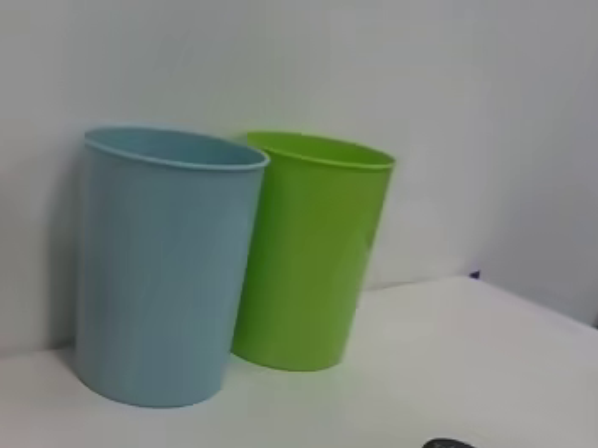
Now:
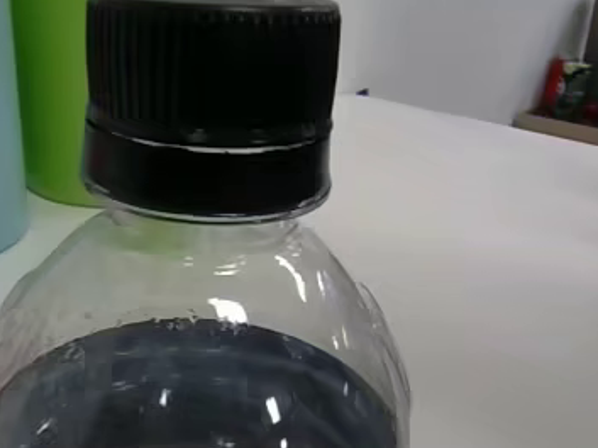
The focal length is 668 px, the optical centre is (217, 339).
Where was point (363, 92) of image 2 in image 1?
[475, 275]
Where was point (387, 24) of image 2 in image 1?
[501, 223]
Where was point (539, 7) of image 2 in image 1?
out of view
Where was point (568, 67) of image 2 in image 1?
out of view
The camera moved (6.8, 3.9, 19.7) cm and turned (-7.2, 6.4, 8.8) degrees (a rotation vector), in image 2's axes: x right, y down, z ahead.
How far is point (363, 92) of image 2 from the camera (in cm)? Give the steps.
In image 1: (475, 275)
Lens distortion: small
With the camera's turn undone = (475, 275) rotated by (7.2, -6.4, -8.8) degrees = (379, 160)
Parallax in y = 160 - 92 = 68 px
Pixels from centre = 160 - 339 = -179 px
Depth = (focal length * move down - pixels from centre * move ahead) / parallax = (668 * 3.9 - (-179) * 19.7) / 68 = (2605.2 - (-3526.3)) / 68 = 6131.5 / 68 = 90.2 cm
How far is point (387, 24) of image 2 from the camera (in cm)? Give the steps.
In image 1: (501, 223)
Lens distortion: small
With the camera's turn undone = (501, 223) rotated by (7.2, -6.4, -8.8) degrees = (398, 104)
Parallax in y = 104 - 24 = 80 px
Pixels from centre = 104 - 339 = -235 px
Depth = (focal length * move down - pixels from centre * move ahead) / parallax = (668 * 3.9 - (-235) * 19.7) / 80 = (2605.2 - (-4629.5)) / 80 = 7234.7 / 80 = 90.4 cm
